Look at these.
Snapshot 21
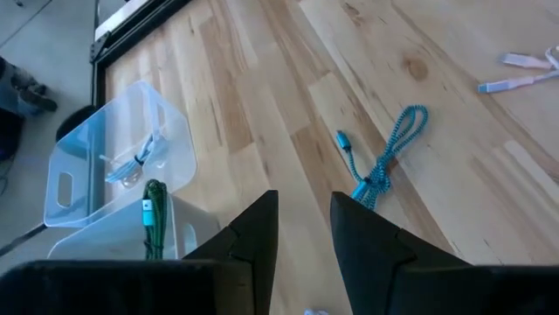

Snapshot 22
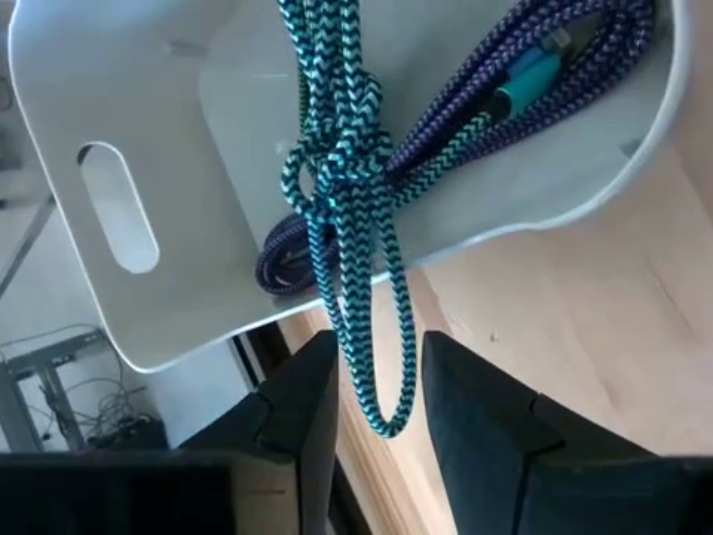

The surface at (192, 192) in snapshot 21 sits 14.7 inches from the camera.
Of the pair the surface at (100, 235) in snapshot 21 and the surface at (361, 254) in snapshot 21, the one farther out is the surface at (100, 235) in snapshot 21.
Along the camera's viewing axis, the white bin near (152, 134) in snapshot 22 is 8.3 inches out.
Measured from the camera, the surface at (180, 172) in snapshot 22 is 8.4 inches away.
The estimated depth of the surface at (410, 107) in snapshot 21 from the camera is 10.9 inches.
